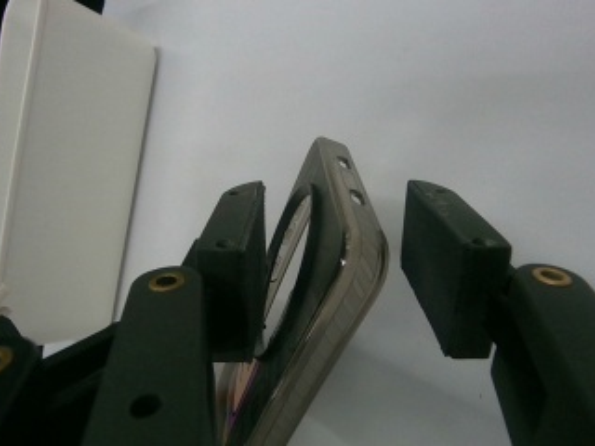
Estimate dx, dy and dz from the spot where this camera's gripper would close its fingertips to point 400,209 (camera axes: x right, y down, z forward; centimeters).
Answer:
(3.8, -1.3, 8.0)

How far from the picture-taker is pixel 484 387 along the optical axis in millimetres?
160

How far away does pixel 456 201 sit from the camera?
0.094m

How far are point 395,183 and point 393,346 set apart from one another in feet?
0.255

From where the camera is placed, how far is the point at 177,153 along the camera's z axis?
32.8 cm

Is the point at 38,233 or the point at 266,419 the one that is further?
the point at 38,233

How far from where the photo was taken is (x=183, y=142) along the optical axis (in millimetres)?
324

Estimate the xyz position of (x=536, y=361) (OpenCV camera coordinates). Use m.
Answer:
(0.038, 0.022, 0.063)

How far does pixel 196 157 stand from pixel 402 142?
0.568 ft

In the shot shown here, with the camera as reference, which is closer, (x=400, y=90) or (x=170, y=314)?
(x=170, y=314)

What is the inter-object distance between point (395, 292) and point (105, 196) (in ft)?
0.860

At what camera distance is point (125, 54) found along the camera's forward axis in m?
0.332

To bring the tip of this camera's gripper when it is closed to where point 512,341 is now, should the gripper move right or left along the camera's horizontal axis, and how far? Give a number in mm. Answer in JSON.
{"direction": "right", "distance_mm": 28}

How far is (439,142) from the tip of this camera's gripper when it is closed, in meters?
0.098

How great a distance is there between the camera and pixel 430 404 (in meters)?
0.173

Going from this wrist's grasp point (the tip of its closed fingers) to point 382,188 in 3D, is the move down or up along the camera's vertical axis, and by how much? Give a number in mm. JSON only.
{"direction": "up", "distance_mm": 23}

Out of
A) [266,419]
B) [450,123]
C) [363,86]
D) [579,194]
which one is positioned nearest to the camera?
[266,419]

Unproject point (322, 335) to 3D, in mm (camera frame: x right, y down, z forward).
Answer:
(5, 22, 80)

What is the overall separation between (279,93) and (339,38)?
5.0 centimetres

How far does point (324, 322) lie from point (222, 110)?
24.5 centimetres

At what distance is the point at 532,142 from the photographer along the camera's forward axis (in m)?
0.156

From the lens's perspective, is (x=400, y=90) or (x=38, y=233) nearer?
(x=400, y=90)

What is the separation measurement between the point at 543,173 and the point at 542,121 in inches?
0.81

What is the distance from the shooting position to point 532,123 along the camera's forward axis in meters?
0.156

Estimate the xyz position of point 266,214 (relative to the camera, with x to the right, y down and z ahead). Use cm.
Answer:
(-1.9, -0.5, 25.2)

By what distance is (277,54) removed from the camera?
25.9cm

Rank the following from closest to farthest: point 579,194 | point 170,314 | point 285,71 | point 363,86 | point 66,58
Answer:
point 170,314
point 579,194
point 363,86
point 285,71
point 66,58
